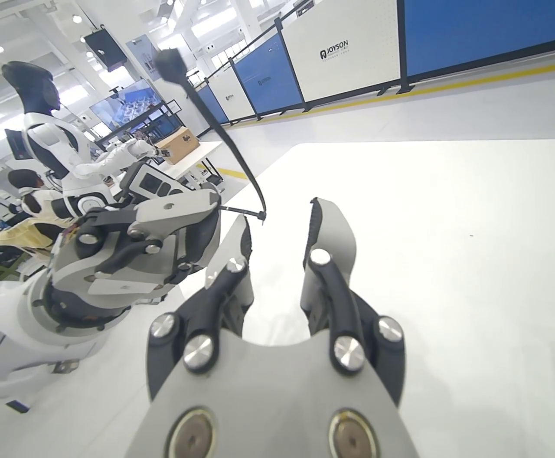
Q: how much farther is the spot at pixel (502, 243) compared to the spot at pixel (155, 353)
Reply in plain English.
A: With the spot at pixel (155, 353) set to zero depth, the spot at pixel (502, 243) sits at 17.1 centimetres.
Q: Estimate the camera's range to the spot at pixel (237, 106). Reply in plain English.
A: The z-distance from the camera to the spot at pixel (237, 106) is 407.6 centimetres.
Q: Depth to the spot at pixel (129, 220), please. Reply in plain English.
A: The spot at pixel (129, 220) lies at roughly 11.6 centimetres from the camera.
